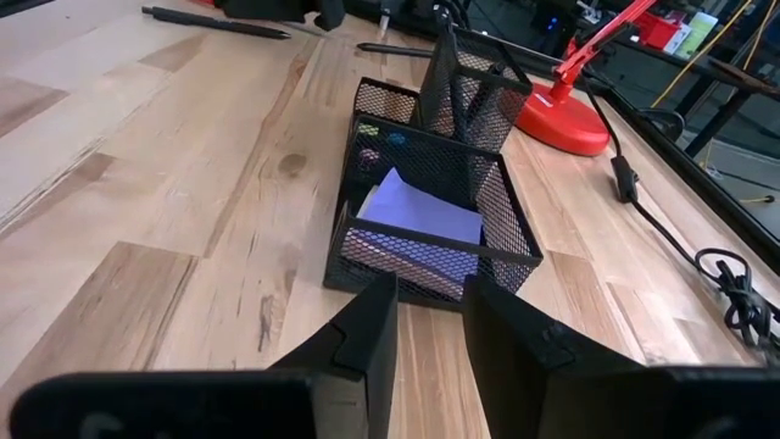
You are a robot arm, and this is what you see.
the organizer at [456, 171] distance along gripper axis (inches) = 7.2
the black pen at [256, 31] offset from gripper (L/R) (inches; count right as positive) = -6.7
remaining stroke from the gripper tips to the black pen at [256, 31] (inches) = 15.4
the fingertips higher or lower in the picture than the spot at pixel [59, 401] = higher
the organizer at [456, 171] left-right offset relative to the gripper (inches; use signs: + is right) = 1.2
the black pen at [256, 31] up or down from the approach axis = up
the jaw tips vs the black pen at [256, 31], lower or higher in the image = lower
